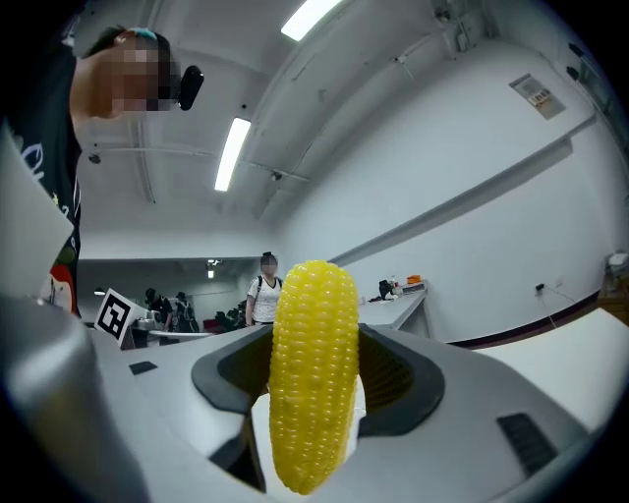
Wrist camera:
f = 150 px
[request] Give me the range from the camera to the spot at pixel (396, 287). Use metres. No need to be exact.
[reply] Around 1.45 m
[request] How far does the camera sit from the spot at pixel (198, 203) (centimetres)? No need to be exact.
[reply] Around 267 cm
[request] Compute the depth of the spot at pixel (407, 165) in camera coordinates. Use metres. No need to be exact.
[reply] Around 1.35 m
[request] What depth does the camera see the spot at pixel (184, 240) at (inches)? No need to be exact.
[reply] Around 93 in
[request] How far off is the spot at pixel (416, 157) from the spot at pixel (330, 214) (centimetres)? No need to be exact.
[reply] Around 138 cm
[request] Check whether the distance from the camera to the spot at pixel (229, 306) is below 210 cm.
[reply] Nope
